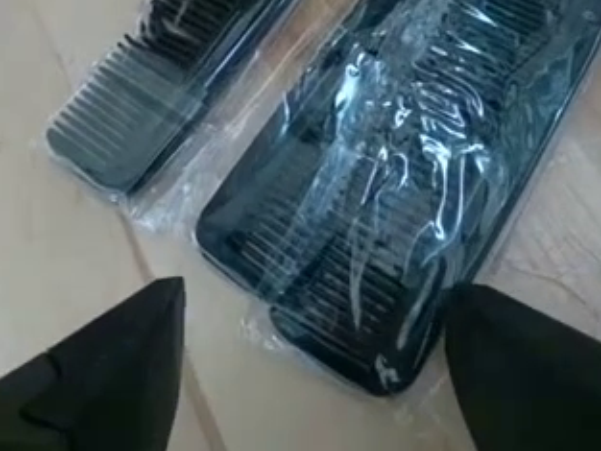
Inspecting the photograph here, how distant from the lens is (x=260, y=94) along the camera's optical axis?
0.135m

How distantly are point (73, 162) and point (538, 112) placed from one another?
98 mm

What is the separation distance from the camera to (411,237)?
118 mm

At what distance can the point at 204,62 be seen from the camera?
13.8 cm

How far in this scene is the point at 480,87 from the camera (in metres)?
0.123

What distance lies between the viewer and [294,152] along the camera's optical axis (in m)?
0.128

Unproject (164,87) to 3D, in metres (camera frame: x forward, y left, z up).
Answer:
(0.138, 0.031, 0.031)

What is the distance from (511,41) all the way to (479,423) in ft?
0.239

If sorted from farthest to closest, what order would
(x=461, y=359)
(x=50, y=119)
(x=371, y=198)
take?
1. (x=50, y=119)
2. (x=371, y=198)
3. (x=461, y=359)

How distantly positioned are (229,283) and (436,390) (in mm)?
44

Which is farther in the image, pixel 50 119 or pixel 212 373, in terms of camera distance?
pixel 50 119

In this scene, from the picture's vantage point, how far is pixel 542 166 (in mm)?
122

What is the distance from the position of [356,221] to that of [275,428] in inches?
1.64

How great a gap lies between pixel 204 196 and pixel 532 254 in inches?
2.58

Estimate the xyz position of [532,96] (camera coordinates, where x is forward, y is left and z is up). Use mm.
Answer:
(122, -45, 25)

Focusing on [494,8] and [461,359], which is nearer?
[461,359]

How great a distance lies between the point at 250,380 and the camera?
4.77 inches

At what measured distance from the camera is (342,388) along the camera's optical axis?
11.8cm

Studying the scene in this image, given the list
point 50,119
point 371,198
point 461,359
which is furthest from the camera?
point 50,119

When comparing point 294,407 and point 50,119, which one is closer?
point 294,407

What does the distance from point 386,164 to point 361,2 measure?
38 mm

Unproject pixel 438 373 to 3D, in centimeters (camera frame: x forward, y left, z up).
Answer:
(11.6, -2.5, -2.7)

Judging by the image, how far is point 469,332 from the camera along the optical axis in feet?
0.320
